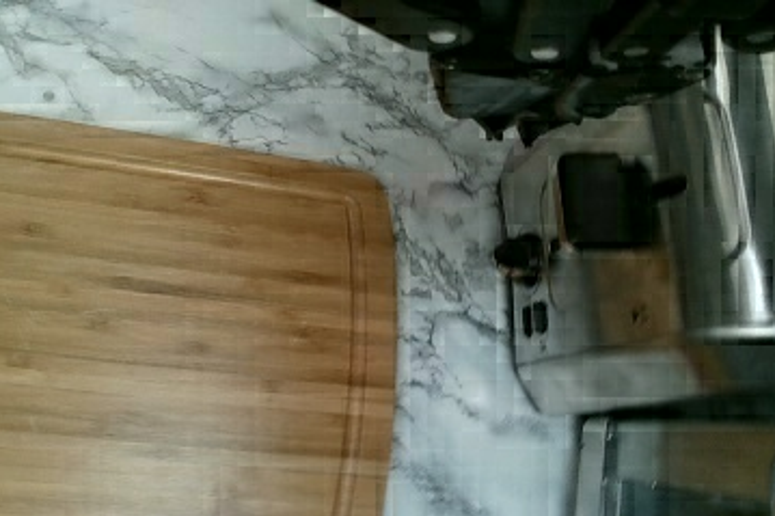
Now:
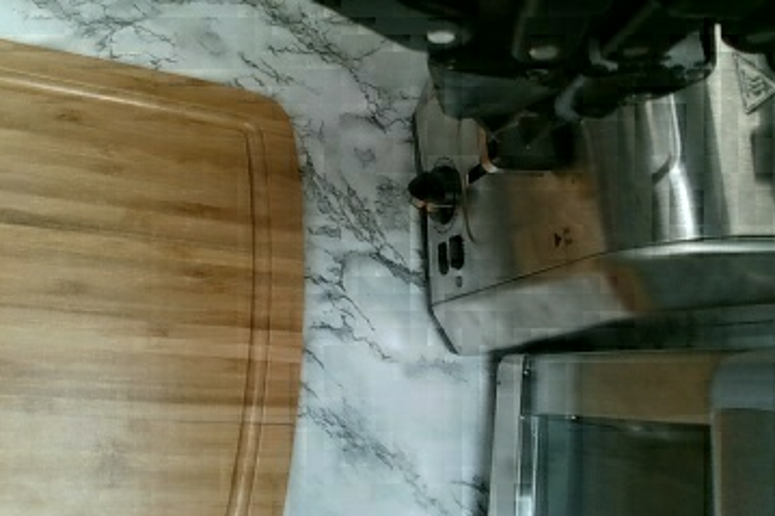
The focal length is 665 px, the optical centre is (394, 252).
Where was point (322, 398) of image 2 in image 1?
[412, 452]
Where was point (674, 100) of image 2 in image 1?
[743, 190]
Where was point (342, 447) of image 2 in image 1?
[429, 501]
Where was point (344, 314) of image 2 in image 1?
[433, 371]
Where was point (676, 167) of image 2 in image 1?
[746, 253]
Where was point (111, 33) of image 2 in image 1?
[230, 120]
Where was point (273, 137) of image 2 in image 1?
[370, 208]
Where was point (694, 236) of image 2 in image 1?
[763, 320]
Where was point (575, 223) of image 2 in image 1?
[651, 300]
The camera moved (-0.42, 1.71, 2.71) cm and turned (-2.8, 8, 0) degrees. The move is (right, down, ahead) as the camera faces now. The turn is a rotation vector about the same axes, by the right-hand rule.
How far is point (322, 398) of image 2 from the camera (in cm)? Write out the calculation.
Same point in image 1: (412, 452)
Lens distortion: small
Corrected for the turn = (412, 452) rotated by (2.8, -8, 0) degrees = (319, 418)
Parallax in y = 418 - 398 = 20 px
Pixels from centre = 418 - 252 = 166 px
Depth = (focal length * move down - pixels from centre * move ahead) / parallax = (665 * 1.71 - 166 * 2.71) / 20 = (1137.15 - 449.86) / 20 = 687.29 / 20 = 34.4 cm
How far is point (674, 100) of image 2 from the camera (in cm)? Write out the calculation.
Same point in image 1: (743, 190)
Lens distortion: small
Corrected for the turn = (743, 190) rotated by (2.8, -8, 0) degrees = (634, 162)
Parallax in y = 162 - 100 = 62 px
Pixels from centre = 162 - 252 = -90 px
Depth = (focal length * move down - pixels from centre * move ahead) / parallax = (665 * 1.71 - (-90) * 2.71) / 62 = (1137.15 - (-243.9)) / 62 = 1381.05 / 62 = 22.3 cm
